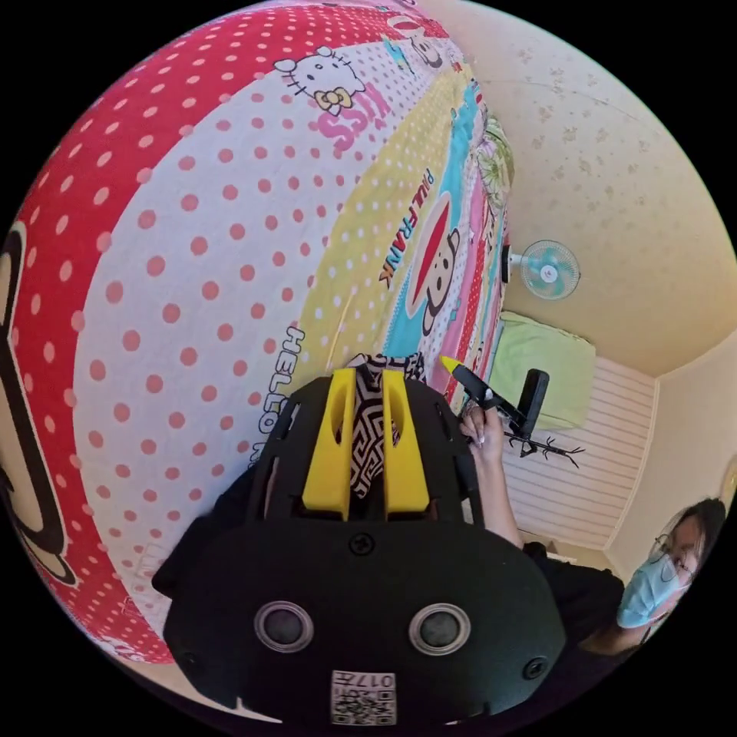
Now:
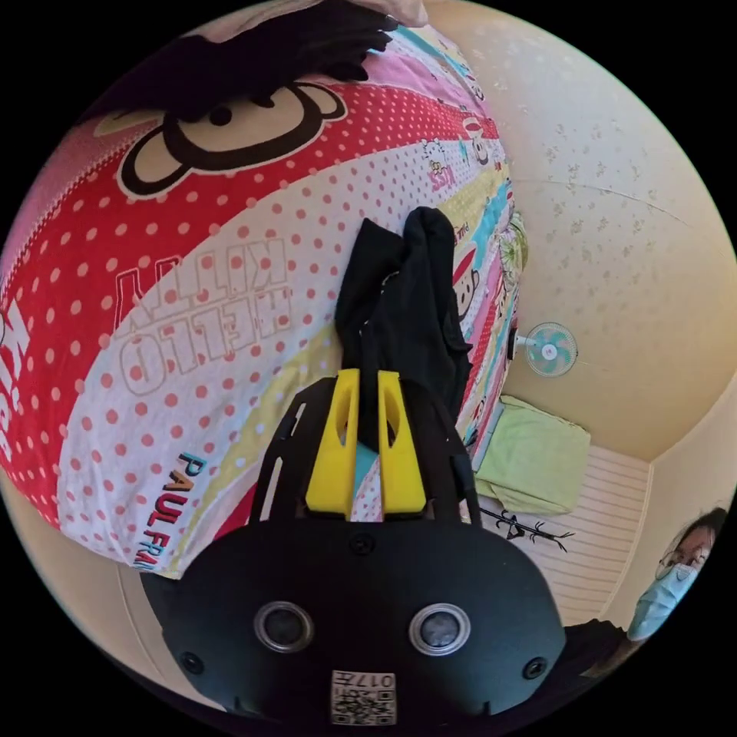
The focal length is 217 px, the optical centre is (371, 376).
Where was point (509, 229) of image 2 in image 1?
[486, 140]
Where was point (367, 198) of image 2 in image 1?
[161, 370]
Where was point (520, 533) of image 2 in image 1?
[533, 450]
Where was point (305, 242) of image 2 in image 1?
[164, 521]
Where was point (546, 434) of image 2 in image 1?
[550, 349]
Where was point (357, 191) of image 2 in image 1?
[135, 387]
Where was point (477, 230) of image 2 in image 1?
[446, 168]
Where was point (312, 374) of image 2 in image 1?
hidden
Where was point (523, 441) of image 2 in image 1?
[527, 357]
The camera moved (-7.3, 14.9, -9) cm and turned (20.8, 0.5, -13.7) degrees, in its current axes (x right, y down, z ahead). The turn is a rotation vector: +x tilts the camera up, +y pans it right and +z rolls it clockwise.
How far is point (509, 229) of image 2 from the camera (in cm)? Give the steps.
Same point in image 1: (486, 140)
Lens distortion: too large to triangulate
Depth by eye ≈ 63.5 cm
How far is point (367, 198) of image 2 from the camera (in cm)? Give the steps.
Same point in image 1: (161, 370)
Lens distortion: too large to triangulate
Depth by eye ≈ 14.6 cm
